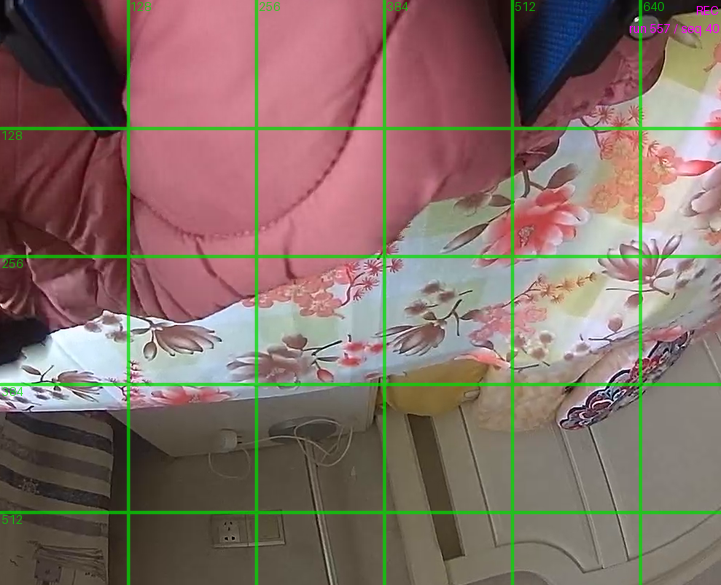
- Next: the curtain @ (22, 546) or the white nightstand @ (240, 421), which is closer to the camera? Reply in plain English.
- The curtain is in front.
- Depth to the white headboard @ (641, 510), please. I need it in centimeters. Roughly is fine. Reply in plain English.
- It's 88 centimeters away.
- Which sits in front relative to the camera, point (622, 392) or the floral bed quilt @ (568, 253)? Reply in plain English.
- The floral bed quilt @ (568, 253) is closer.
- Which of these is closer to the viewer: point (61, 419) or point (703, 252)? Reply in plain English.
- Point (703, 252), I think.
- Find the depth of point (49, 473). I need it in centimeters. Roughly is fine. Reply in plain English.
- Looks like 64 centimeters.
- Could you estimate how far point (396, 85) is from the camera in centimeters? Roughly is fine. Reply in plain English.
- Somewhere near 7 centimeters.
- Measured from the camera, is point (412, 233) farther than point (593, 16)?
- Yes
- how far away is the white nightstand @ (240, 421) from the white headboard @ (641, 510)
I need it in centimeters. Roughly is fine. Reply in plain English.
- Around 100 centimeters.
